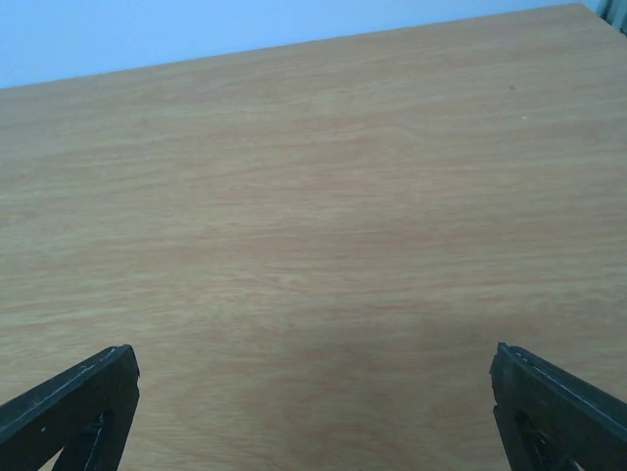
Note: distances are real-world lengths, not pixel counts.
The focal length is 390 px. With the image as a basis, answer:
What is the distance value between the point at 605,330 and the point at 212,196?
0.221 metres

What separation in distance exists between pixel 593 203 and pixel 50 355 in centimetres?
29.3

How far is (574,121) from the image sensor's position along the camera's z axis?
0.254 meters

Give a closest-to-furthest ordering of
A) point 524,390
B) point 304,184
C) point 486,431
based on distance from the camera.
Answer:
point 524,390 → point 486,431 → point 304,184

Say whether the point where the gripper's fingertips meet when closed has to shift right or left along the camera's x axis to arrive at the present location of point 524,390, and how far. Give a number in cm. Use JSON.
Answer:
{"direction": "right", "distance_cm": 4.4}

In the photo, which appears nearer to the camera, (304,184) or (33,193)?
(304,184)

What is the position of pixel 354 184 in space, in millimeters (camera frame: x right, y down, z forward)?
(27, -30, 242)

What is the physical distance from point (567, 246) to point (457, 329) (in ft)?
0.246

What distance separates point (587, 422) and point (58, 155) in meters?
0.377

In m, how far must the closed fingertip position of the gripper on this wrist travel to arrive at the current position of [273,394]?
0.076

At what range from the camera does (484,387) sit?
0.497 feet

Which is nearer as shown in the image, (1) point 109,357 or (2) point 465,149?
(1) point 109,357

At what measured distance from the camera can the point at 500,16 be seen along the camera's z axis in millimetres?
378

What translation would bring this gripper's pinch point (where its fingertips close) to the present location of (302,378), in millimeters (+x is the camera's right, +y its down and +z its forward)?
(-4, 28, 69)

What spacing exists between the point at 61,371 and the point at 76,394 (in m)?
0.139

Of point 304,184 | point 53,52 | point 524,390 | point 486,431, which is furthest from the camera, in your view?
point 53,52

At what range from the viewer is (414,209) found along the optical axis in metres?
0.221

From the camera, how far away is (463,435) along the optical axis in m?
0.141

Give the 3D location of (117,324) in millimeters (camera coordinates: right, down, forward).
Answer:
(-100, 47, 197)

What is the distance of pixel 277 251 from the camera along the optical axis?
214mm

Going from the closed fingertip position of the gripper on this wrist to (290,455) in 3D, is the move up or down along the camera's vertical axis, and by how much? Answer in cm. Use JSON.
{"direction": "down", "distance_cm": 5.1}

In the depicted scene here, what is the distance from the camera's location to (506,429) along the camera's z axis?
88 mm

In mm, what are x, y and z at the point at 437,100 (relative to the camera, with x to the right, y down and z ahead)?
(97, -101, 294)

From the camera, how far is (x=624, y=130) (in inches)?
9.45

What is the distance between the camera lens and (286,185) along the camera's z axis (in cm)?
25.1

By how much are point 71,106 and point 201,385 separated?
0.344 metres

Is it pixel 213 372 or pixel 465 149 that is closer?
pixel 213 372
